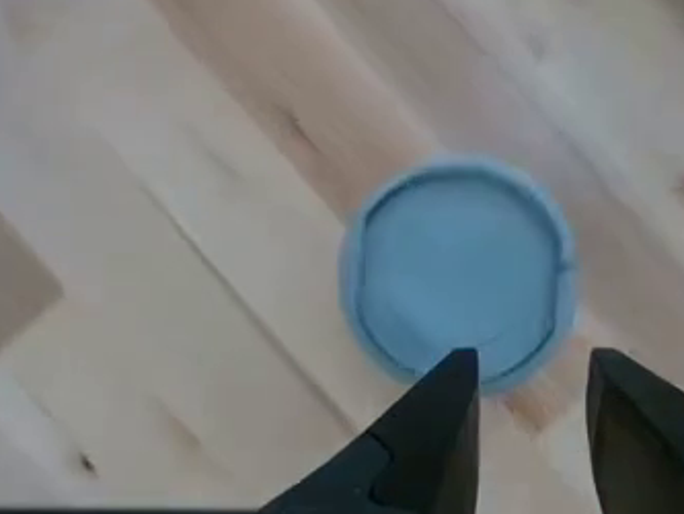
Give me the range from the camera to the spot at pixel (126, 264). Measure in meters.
0.261 meters
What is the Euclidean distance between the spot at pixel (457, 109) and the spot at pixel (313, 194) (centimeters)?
6.1 centimeters
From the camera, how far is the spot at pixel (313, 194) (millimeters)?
251 millimeters
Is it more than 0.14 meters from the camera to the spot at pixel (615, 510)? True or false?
false
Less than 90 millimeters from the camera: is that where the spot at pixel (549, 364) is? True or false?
false
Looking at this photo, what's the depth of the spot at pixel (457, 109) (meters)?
0.244 meters
